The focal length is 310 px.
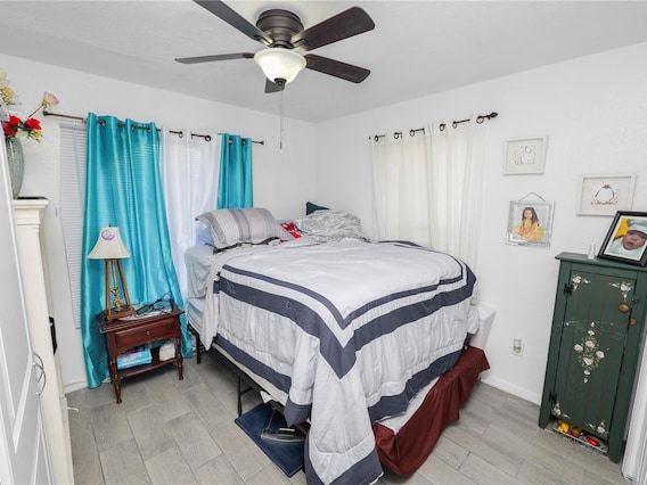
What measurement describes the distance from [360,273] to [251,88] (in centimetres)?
191

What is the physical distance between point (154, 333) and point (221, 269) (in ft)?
2.55

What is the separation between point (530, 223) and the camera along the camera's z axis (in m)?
2.27

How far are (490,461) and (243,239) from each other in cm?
233

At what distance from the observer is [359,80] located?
1.80 m

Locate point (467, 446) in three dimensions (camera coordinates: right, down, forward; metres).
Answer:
(0.89, 1.26, 1.89)

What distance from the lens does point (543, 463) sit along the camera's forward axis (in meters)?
1.78

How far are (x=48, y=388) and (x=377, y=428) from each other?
154 centimetres

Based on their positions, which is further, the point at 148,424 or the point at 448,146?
the point at 448,146

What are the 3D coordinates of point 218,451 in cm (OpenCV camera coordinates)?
(-63, 125, 187)

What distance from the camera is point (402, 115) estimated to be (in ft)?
9.64

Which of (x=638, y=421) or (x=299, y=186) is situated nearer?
(x=638, y=421)

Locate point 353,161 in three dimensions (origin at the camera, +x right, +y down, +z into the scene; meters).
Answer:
(0.34, -0.90, 3.44)

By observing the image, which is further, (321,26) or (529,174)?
(529,174)

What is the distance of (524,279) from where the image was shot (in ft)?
7.66

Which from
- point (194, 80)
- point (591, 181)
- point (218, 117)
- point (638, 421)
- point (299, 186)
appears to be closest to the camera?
point (638, 421)

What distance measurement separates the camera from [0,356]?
25.9 inches

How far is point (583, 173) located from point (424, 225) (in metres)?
1.20

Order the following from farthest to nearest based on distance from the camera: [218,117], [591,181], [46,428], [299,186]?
1. [299,186]
2. [218,117]
3. [591,181]
4. [46,428]

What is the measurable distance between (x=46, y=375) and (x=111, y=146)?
1771 mm

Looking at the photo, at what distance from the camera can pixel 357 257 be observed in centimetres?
221

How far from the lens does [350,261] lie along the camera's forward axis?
211 centimetres

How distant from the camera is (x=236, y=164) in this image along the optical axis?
10.3 feet
